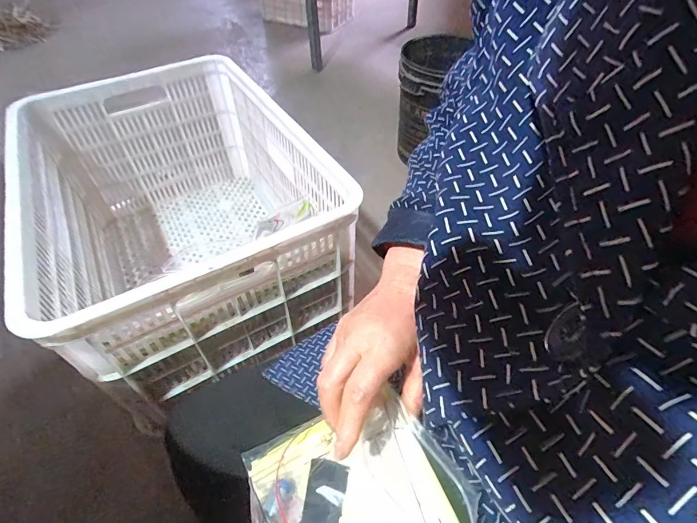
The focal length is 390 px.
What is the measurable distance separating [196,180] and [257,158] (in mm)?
207

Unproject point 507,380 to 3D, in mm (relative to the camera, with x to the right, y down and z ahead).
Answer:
(63, 47, 153)

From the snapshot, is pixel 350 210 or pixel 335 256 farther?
pixel 335 256

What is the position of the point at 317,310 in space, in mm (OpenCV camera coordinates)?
(-50, 80, 635)

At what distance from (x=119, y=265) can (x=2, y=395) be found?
54.4cm

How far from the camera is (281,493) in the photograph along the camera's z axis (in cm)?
35.2

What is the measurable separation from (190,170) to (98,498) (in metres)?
0.739

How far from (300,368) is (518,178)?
0.342 metres

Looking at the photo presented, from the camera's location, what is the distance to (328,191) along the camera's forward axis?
1.944 feet

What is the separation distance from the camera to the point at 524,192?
0.632ft

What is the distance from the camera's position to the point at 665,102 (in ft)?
0.414

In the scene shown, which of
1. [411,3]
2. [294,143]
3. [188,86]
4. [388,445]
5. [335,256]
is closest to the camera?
[388,445]

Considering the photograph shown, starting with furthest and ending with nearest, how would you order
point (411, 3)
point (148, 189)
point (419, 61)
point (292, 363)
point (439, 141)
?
1. point (411, 3)
2. point (419, 61)
3. point (148, 189)
4. point (292, 363)
5. point (439, 141)

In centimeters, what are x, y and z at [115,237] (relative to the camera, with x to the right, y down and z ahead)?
(-55.3, -5.7, 91.4)

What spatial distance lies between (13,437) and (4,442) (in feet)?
0.057

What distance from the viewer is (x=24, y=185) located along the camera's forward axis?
1.971ft

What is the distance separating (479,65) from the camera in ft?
0.790

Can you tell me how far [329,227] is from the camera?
0.498 meters

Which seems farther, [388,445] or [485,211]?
[388,445]

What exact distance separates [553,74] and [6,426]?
130.1cm

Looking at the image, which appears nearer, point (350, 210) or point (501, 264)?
point (501, 264)

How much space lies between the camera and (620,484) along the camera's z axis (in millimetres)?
121

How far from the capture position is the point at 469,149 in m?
0.225
